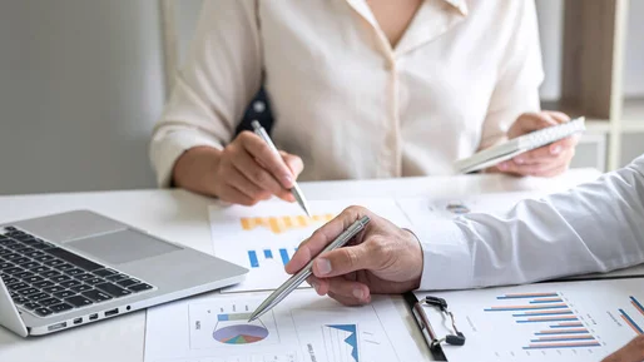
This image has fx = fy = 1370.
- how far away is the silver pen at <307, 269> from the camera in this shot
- Around 1.35 meters
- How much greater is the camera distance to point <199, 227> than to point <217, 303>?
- Around 0.27 meters
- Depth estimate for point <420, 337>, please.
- Around 1.28 meters
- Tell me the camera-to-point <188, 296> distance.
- Around 1.38 meters
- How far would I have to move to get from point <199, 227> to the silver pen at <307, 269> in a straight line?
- Around 0.33 meters
